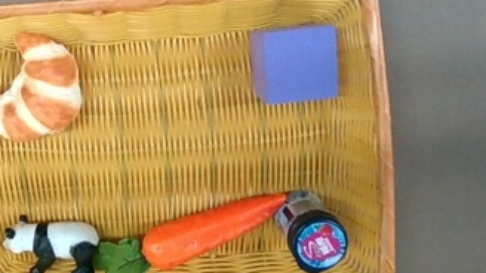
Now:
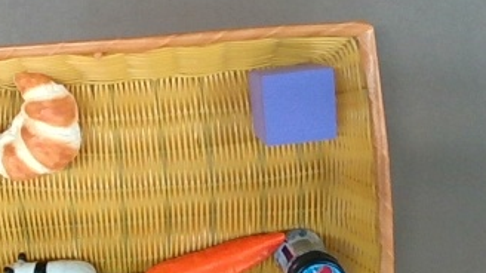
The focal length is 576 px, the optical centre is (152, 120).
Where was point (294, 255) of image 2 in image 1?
[294, 215]
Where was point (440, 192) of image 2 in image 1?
[442, 154]
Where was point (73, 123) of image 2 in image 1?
[73, 83]
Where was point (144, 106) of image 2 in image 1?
[145, 66]
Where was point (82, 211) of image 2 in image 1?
[83, 172]
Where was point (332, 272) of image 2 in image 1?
[333, 230]
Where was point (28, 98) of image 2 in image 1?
[29, 58]
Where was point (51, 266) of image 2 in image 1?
[52, 227]
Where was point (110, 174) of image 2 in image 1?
[111, 135]
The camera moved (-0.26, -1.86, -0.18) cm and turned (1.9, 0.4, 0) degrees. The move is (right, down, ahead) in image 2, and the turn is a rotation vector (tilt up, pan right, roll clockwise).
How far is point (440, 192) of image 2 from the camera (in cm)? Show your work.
In image 1: (442, 154)
Lens distortion: small
With the camera's turn undone = (442, 154) rotated by (-1.9, -0.4, 0) degrees = (438, 173)
Parallax in y = 173 − 192 = -19 px
Pixels from centre = 173 − 120 = 53 px
Depth = (focal length × move down − pixels from centre × move ahead) / parallax = (576 × (-1.86) − 53 × (-0.18)) / (-19) = (-1071.36 − (-9.54)) / (-19) = -1061.82 / (-19) = 55.9 cm
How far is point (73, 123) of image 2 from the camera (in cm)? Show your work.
In image 1: (73, 83)
Lens distortion: small
With the camera's turn undone = (73, 83) rotated by (-1.9, -0.4, 0) degrees = (69, 102)
Parallax in y = 102 − 123 = -21 px
Pixels from centre = 102 − 120 = -18 px
Depth = (focal length × move down − pixels from centre × move ahead) / parallax = (576 × (-1.86) − (-18) × (-0.18)) / (-21) = (-1071.36 − 3.24) / (-21) = -1074.6 / (-21) = 51.2 cm
